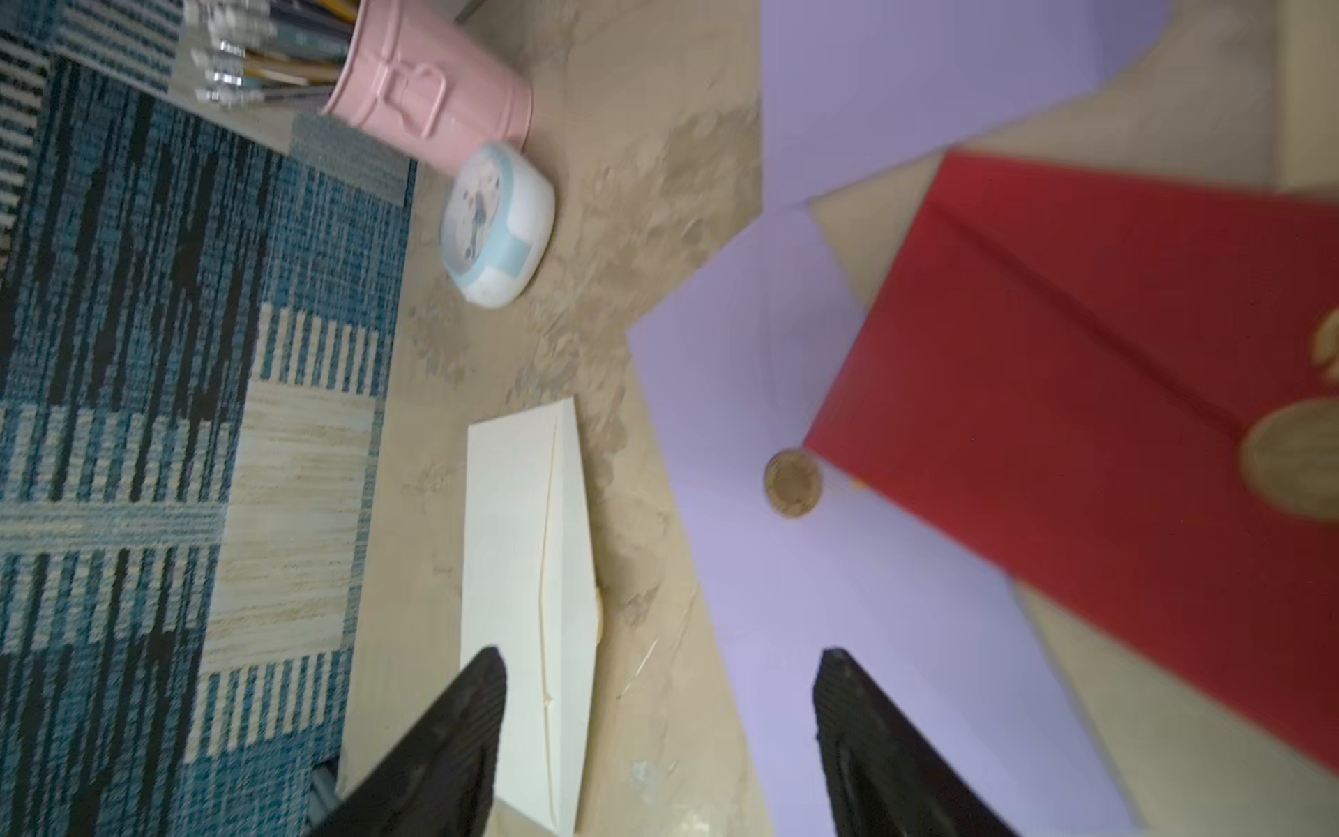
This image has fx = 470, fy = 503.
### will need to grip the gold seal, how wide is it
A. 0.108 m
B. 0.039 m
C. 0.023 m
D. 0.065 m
C

